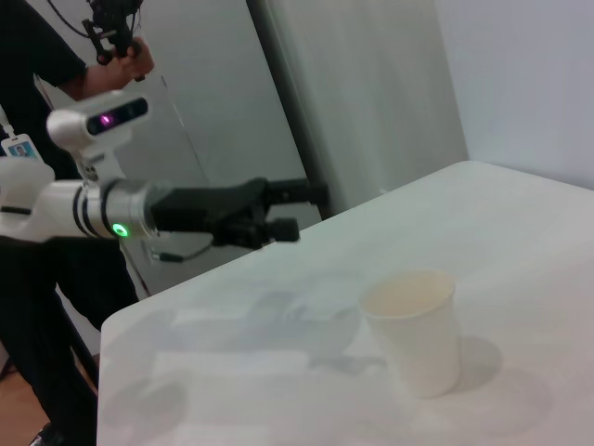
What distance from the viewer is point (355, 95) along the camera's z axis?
68.35 inches

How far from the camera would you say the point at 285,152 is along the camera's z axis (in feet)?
7.955

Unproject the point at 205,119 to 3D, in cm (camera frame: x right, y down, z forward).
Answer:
(-39.4, -42.5, 227.5)

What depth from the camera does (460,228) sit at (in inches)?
27.38

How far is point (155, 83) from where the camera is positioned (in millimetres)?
2184

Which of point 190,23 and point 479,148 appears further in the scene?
point 190,23

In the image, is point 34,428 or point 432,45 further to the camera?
point 34,428

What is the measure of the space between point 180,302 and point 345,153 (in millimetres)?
1367

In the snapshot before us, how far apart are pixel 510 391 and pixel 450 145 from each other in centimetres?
99.5

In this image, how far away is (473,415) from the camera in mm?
415

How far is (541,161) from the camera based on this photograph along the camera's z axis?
0.738 meters

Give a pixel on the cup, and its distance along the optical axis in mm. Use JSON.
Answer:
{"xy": [413, 325], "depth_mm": 412}

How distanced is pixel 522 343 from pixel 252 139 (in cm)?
198.1

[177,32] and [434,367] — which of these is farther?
[177,32]

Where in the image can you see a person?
[58, 58]

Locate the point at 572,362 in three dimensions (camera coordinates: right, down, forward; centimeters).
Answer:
(20.6, 10.6, 43.4)

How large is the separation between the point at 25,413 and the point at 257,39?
1683 mm

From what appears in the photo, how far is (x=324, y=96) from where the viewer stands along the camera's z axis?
78.21 inches

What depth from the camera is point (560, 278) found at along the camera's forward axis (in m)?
0.538
